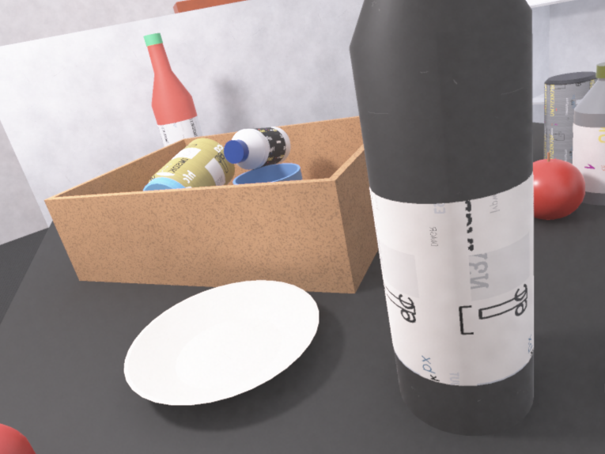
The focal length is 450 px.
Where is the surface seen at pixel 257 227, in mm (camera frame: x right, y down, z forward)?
(-46, 0, 466)

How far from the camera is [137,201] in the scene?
517 mm

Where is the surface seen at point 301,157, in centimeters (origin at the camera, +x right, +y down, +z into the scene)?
(-0.1, -11.4, 74.1)

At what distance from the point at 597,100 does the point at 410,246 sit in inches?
15.46

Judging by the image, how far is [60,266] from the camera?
690 mm

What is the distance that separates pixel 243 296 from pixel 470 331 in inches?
10.33

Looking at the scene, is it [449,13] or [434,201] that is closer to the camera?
[449,13]

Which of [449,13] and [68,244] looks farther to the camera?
[68,244]

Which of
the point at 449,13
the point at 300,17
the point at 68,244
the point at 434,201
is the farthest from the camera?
the point at 300,17

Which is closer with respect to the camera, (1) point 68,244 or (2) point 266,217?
(2) point 266,217

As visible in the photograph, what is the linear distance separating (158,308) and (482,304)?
0.373m

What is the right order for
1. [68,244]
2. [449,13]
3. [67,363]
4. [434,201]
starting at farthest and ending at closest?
1. [68,244]
2. [67,363]
3. [434,201]
4. [449,13]

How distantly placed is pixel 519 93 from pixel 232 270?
0.363 m

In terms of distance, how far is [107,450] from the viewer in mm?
327

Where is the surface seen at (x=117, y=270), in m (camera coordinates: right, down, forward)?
(-0.239, 0.056, 0.584)

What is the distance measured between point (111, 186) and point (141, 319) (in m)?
0.262

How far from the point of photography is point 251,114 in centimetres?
103.3

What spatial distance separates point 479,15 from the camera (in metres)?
0.190

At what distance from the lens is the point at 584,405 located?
0.283m

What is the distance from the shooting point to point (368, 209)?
1.649 ft

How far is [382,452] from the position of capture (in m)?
0.280

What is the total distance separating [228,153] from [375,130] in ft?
1.229

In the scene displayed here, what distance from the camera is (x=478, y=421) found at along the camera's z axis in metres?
0.273
